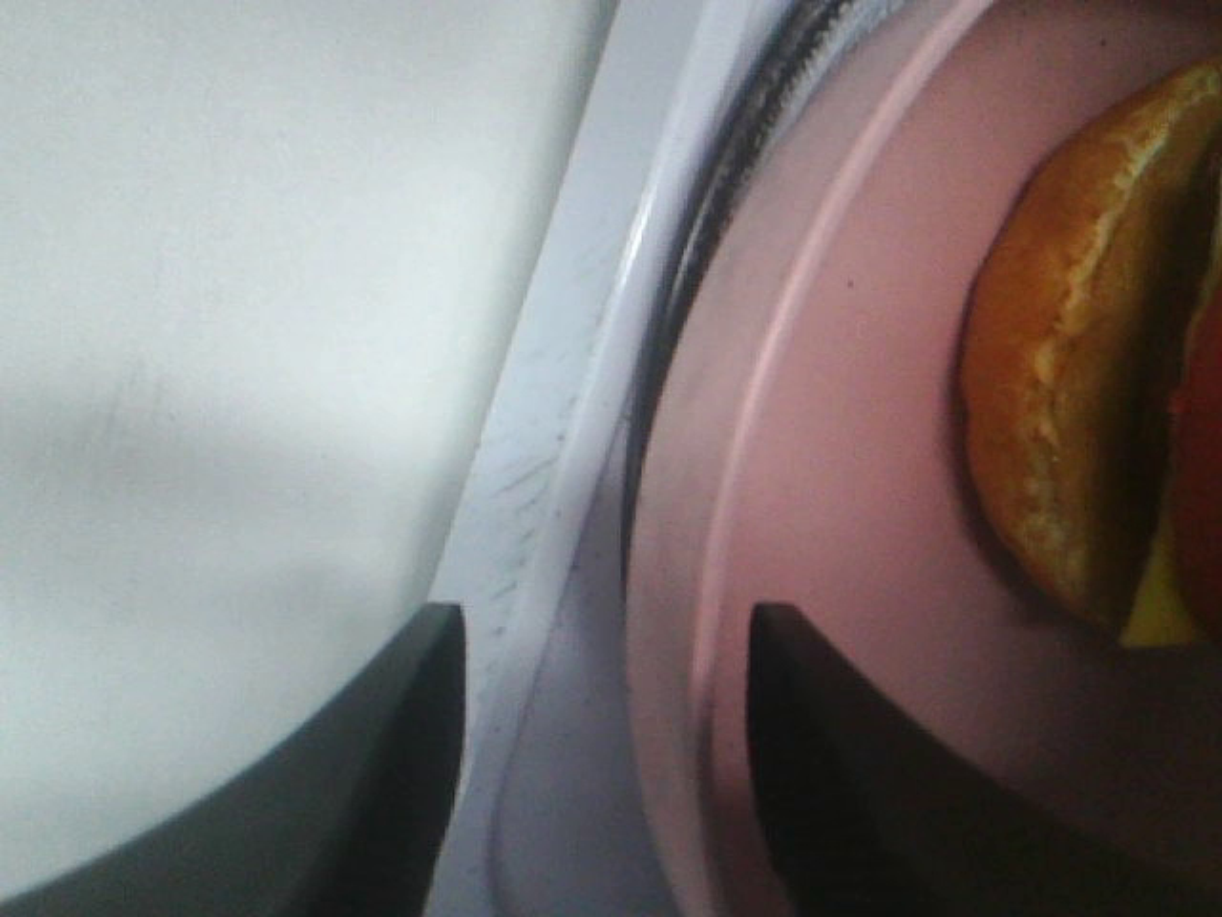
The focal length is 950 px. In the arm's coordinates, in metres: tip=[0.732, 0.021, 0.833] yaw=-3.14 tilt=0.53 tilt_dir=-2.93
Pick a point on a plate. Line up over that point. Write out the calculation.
Plate: pixel (841, 480)
Spot straight below the gripper: (612, 669)
Gap right in the image ~ 0.060 m
Gap up in the image ~ 0.010 m
Image right, in the arm's axes = (cos(yaw), sin(yaw)) = (cos(-3.14), sin(-3.14)) = (-1.000, -0.002)
Image up, in the arm's axes = (-sin(yaw), cos(yaw)) = (0.002, -1.000)
Move = gap right * image right + gap up * image up = 0.060 * (-1.000, -0.002) + 0.010 * (0.002, -1.000) = (-0.060, -0.010) m
New position = tip + move = (0.732, 0.021) + (-0.060, -0.010) = (0.672, 0.011) m
Length of the move = sqrt((-0.060)**2 + (-0.010)**2) = 0.061 m
Lined up already (within 0.02 m)? 0.061 >= 0.02, so no
